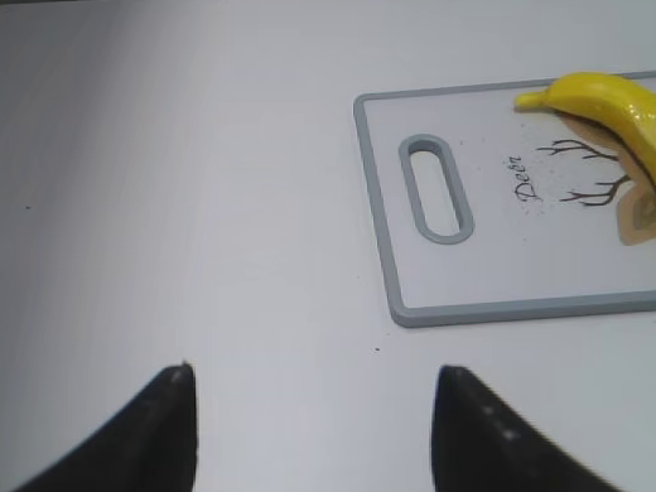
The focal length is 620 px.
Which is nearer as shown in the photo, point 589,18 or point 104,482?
point 104,482

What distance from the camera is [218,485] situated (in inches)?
13.41

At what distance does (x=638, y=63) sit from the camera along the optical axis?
578mm

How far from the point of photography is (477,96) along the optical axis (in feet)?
1.810

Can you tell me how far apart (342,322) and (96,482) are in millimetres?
334

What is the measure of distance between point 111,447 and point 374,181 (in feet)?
1.360

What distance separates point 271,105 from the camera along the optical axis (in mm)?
555

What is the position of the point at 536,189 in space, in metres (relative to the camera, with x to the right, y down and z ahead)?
(0.157, -0.042, 0.477)

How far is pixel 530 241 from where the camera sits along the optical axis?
44.5 centimetres

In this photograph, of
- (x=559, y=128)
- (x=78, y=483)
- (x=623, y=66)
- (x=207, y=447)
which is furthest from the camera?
(x=623, y=66)

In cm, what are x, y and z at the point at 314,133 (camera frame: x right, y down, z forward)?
(-1.1, -9.7, 53.0)

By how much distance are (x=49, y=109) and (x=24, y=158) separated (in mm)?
67

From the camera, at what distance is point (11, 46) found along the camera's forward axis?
2.059ft

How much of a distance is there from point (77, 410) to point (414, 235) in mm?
252

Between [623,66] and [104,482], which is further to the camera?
[623,66]

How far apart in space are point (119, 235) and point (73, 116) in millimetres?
159

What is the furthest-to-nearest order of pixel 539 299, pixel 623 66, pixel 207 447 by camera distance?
pixel 623 66 → pixel 539 299 → pixel 207 447

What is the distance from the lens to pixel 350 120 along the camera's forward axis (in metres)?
0.538

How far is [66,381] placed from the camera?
1.253 ft

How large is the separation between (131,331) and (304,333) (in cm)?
11.4

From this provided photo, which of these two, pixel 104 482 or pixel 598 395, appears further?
pixel 598 395

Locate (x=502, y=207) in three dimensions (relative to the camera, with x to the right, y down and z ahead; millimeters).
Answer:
(129, -28, 467)

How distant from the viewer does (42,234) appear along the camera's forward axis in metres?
0.462
